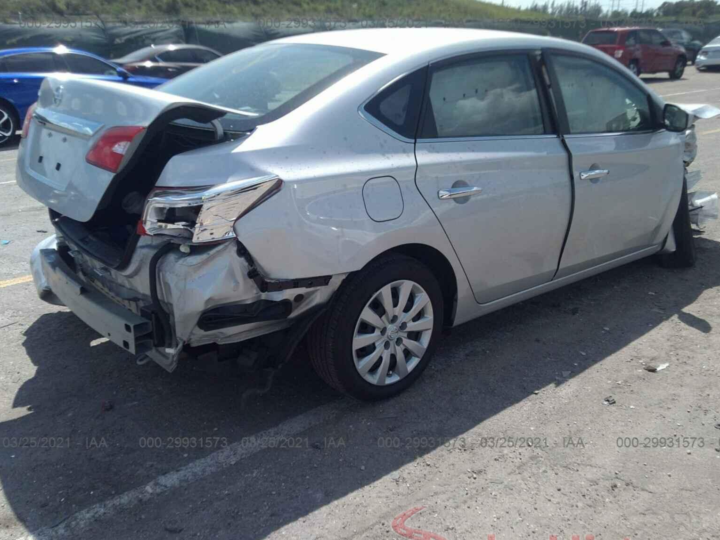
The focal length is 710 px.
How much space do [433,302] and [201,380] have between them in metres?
1.32

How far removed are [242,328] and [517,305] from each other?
242cm

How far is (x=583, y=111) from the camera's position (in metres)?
4.32

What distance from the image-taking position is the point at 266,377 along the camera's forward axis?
3249 millimetres

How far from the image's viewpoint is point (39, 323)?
14.7ft

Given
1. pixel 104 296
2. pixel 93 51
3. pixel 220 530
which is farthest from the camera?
pixel 93 51

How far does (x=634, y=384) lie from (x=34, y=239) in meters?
5.01

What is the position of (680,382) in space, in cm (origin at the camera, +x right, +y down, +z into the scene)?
(176, 62, 386)

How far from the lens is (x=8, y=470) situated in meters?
3.08

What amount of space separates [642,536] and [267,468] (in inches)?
61.3

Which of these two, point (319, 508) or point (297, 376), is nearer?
point (319, 508)

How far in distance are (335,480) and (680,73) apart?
2567 centimetres

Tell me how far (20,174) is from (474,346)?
8.87 ft

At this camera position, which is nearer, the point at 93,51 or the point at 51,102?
the point at 51,102

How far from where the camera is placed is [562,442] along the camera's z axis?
131 inches

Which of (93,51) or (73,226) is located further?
(93,51)

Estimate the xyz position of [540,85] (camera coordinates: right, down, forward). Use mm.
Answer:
(1048, -1067, 4078)

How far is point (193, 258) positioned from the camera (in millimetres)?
2883

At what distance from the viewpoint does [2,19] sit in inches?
1067

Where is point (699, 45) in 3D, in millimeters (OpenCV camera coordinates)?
(15356, -10132, 31714)

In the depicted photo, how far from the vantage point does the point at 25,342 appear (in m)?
4.23

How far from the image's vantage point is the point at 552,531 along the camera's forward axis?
2.74 m

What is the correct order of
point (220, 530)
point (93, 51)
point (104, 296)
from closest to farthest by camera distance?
point (220, 530), point (104, 296), point (93, 51)
